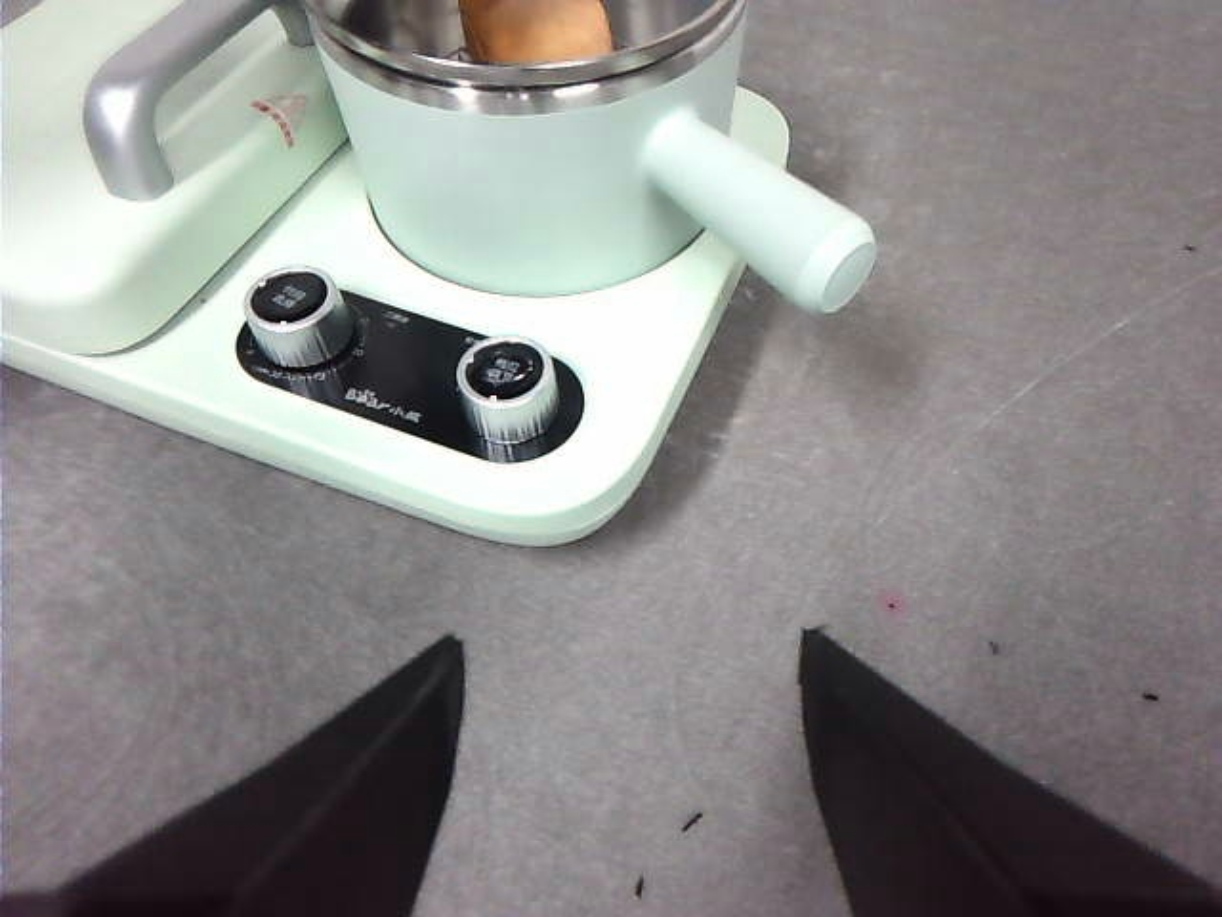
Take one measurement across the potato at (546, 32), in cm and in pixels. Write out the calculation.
Physical size ~ 5.2 cm
Opposite edges: (464, 32), (610, 32)
Size in pixels = 610 - 464 = 146 px
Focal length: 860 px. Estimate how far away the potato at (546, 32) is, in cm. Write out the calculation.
Distance from the camera = focal length * physical size / size in pixels = 860 * 5.2 / 146 = 30.6 cm
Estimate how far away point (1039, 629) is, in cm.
31.3
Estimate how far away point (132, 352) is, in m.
0.319
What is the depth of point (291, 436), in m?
0.298
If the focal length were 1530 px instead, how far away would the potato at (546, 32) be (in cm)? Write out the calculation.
Distance from the camera = focal length * physical size / size in pixels = 1530 * 5.2 / 146 = 54.5 cm
